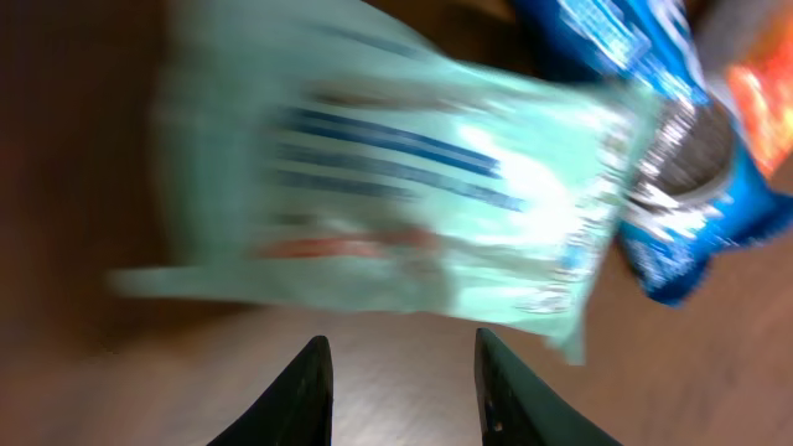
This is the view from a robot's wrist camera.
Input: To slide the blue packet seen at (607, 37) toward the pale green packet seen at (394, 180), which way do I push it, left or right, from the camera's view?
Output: left
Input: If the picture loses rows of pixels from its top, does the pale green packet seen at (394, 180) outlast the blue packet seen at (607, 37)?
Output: yes
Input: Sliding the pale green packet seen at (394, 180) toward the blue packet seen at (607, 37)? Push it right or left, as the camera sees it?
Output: right
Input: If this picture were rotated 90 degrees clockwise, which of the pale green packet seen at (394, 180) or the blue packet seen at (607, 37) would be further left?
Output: the pale green packet
